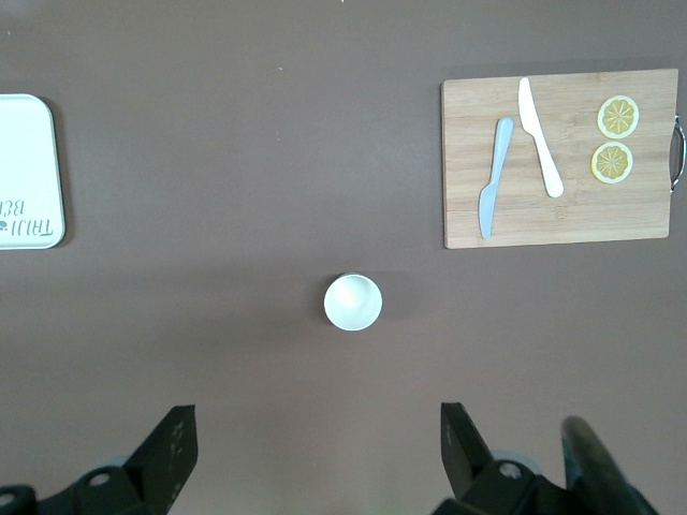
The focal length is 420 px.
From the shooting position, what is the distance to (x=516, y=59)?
58.7cm

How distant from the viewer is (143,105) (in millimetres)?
595

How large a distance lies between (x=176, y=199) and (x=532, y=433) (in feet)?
2.188

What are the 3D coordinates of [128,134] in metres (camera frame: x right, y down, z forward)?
(-0.317, -0.182, 0.601)

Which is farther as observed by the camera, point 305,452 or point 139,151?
point 305,452

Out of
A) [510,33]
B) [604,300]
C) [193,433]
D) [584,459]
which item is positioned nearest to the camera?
[584,459]

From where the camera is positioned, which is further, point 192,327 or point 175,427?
point 192,327

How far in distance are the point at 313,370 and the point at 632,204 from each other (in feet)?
1.761

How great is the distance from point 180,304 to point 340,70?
420mm

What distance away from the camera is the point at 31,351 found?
2.116 ft

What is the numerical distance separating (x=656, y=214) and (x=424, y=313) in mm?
370

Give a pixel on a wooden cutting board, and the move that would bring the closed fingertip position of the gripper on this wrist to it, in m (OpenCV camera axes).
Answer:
(644, 215), offset (0.450, -0.125, 0.442)

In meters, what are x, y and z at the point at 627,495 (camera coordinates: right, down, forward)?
(0.063, 0.053, 0.092)

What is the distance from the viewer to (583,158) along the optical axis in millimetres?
593

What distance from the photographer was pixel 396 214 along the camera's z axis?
617mm

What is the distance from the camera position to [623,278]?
0.629 metres

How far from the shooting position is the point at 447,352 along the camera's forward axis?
0.645m

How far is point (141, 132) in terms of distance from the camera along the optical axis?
1.971ft

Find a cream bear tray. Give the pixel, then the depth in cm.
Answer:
(27, 129), 59.5 cm
